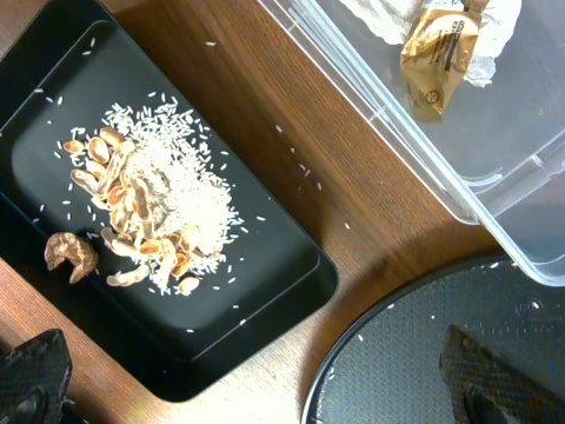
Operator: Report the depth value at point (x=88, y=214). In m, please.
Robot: Somewhere near 0.303 metres.
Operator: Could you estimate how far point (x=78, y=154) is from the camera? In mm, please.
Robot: That's 289 millimetres.
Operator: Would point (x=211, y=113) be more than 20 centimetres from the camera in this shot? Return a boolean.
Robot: true
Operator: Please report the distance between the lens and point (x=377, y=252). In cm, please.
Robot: Around 31.5 centimetres.
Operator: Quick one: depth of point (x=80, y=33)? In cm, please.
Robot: Its depth is about 26.2 centimetres.
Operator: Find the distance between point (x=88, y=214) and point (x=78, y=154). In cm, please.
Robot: approx 4.9 centimetres
